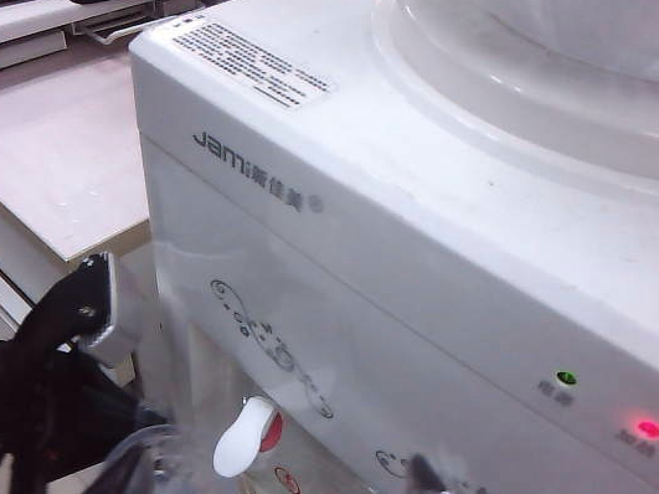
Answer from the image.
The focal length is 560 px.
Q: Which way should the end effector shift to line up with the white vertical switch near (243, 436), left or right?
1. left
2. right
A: 1.
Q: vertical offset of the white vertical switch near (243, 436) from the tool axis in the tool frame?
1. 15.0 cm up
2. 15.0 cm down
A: 2.
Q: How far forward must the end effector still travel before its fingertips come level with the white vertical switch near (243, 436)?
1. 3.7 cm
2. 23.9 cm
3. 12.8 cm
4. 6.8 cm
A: 3.
